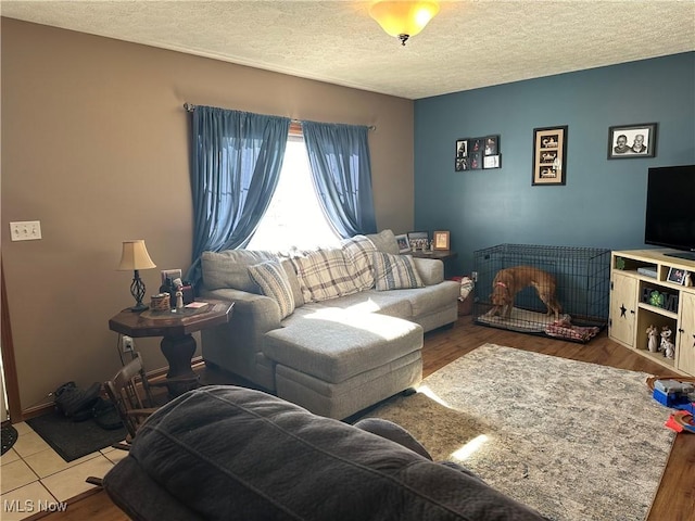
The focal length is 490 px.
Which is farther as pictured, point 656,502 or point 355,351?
point 355,351

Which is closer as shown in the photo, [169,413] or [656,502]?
[169,413]

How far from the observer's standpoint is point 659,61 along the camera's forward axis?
4.15 metres

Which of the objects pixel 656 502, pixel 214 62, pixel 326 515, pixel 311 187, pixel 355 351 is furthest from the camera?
pixel 311 187

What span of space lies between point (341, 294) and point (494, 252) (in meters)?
1.99

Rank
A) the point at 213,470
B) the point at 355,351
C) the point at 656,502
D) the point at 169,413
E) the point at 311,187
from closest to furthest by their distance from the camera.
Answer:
the point at 213,470
the point at 169,413
the point at 656,502
the point at 355,351
the point at 311,187

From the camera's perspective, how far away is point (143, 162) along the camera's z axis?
348 centimetres

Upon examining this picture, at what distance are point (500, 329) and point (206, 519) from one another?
168 inches

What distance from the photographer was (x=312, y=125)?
15.0 feet

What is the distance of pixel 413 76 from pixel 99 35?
2.66 m

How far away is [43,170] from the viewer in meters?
3.02

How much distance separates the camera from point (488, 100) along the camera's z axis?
206 inches

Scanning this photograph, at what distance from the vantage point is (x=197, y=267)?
379 cm

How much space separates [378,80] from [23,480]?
416 cm

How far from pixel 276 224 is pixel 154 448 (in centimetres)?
378

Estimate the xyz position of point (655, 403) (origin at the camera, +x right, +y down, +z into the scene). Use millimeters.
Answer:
(1910, 886, 3023)

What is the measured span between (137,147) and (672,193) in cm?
405

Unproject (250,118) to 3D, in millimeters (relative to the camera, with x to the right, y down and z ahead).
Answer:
(-810, -1181, 4062)

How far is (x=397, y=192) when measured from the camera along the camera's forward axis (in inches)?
227

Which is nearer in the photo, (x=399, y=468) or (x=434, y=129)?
(x=399, y=468)

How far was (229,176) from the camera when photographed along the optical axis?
3.99 metres

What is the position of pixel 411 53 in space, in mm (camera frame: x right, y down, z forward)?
(496, -1616, 3807)

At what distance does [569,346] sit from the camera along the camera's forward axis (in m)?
4.15
